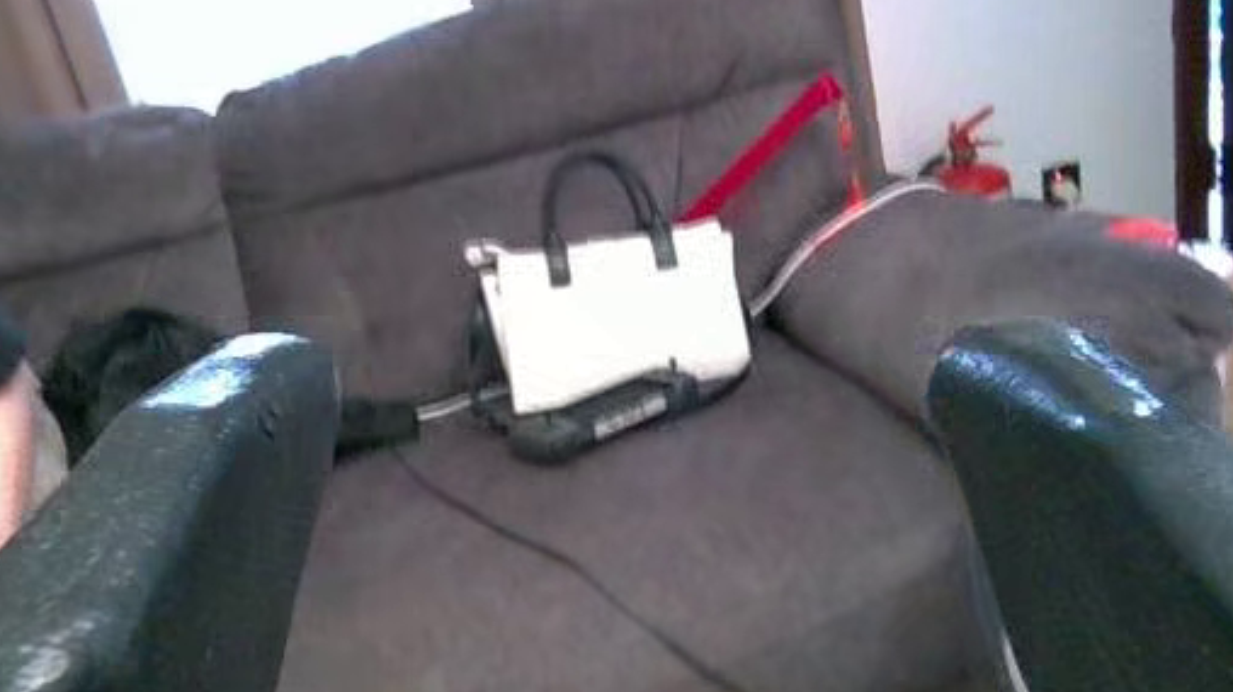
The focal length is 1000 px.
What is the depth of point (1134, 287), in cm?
87.6
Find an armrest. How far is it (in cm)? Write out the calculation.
Pixel: (935, 265)
Edges: (787, 289), (1226, 344)
Span in the image = √((1226 − 787)² + (344 − 289)²) = 442 px
Physical span ≈ 48.4 cm
Depth = focal length × physical span / span in the image = 1000 × 48.4 / 442 = 109.5 cm
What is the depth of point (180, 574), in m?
0.064
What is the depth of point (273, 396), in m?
0.084
